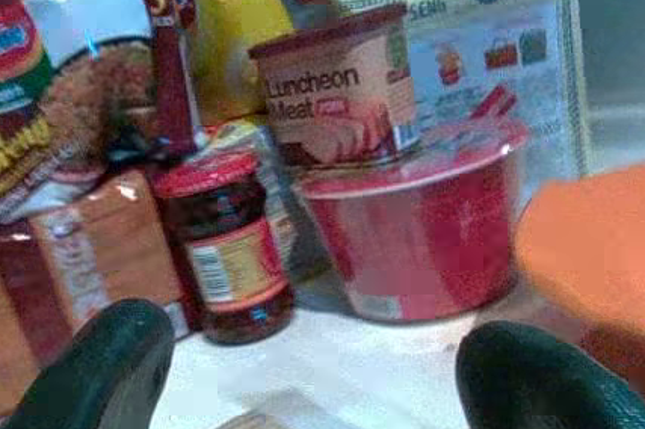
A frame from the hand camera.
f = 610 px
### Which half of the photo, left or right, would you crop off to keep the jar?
right

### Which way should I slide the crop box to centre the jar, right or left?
left

